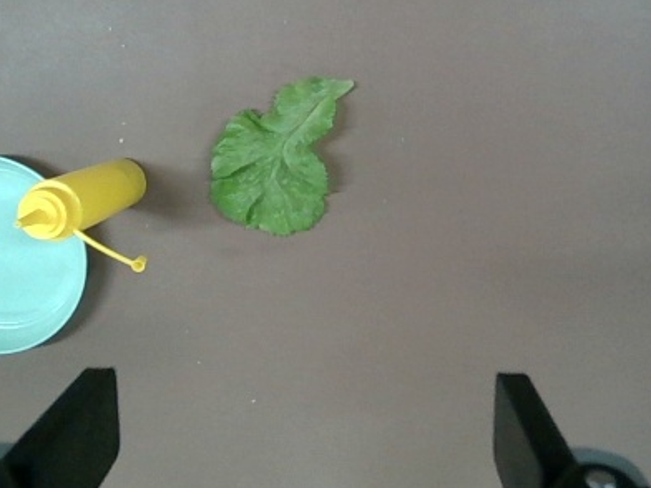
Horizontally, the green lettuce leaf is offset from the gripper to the left.
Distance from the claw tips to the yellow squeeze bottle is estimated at 37.0 centimetres.
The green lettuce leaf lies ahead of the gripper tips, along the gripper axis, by 43.7 centimetres.
